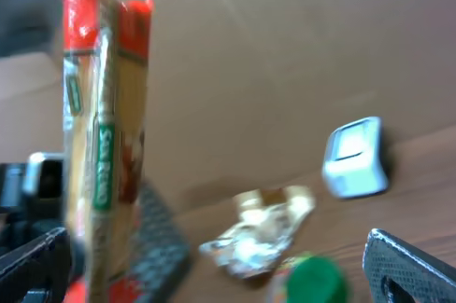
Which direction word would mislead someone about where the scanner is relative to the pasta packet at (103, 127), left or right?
Left.
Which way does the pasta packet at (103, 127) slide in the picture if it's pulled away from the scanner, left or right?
Left.
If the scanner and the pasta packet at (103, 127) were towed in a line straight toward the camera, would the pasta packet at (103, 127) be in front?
Yes.
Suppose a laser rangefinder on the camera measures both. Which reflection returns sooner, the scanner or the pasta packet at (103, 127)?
The pasta packet.
